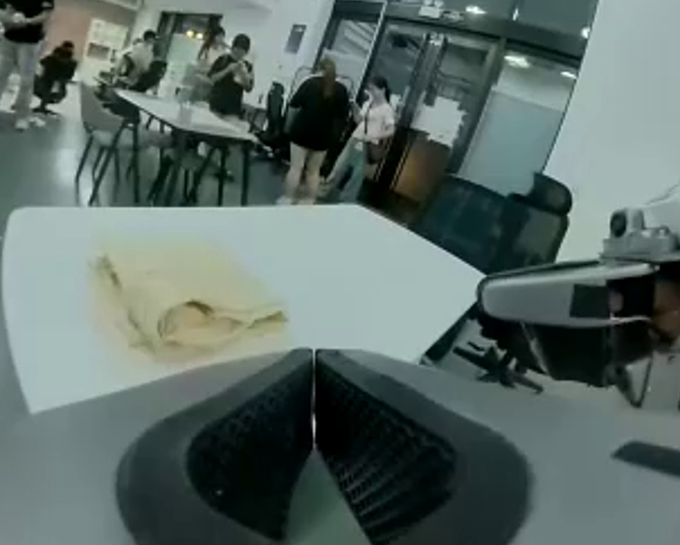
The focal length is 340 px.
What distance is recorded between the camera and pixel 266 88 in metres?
4.787

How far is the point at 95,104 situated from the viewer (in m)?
1.669

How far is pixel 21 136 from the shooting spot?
2.301 meters

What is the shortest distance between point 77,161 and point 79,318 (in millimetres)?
3014

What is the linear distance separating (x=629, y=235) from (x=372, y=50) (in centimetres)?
485.7

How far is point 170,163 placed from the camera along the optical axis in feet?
7.378

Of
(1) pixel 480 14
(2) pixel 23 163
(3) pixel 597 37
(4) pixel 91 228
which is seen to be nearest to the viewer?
(4) pixel 91 228

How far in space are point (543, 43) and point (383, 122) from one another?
2.136 m

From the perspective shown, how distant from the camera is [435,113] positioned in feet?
12.685

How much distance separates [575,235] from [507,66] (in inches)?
82.16

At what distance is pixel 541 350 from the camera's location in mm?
236

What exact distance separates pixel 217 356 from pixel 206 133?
169.6 centimetres

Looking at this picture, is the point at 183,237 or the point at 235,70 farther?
the point at 235,70

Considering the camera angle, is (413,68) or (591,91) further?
(413,68)

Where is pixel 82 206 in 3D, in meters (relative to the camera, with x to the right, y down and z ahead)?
(-1.728, -0.365, 1.902)

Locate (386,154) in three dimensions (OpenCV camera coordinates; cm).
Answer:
(63.9, -155.7, 434.3)

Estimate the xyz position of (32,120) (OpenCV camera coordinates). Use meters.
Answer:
(-3.506, -1.526, 2.722)

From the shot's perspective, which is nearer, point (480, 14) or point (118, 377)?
point (118, 377)

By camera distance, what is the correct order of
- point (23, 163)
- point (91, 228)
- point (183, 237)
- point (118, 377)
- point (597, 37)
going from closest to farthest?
point (118, 377) < point (91, 228) < point (183, 237) < point (23, 163) < point (597, 37)

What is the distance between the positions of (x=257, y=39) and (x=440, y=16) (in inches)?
121.58

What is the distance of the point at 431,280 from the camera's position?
942 mm

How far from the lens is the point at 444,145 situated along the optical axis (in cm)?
391.7

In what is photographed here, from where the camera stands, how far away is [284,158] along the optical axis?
15.520 feet
